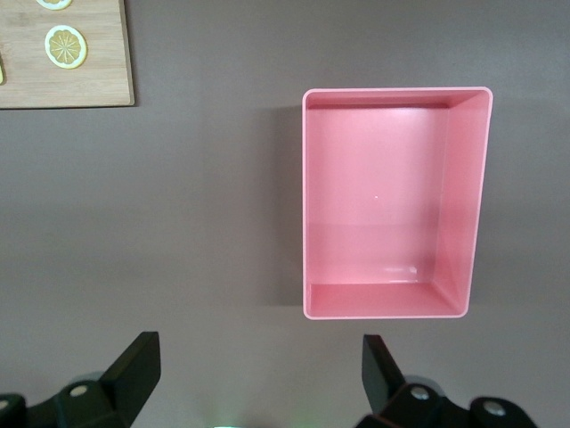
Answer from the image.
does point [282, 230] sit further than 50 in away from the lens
No

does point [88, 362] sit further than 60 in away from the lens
No

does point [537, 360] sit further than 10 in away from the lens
Yes

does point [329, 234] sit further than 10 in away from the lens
Yes

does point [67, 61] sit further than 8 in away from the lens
Yes

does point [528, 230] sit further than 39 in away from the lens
No

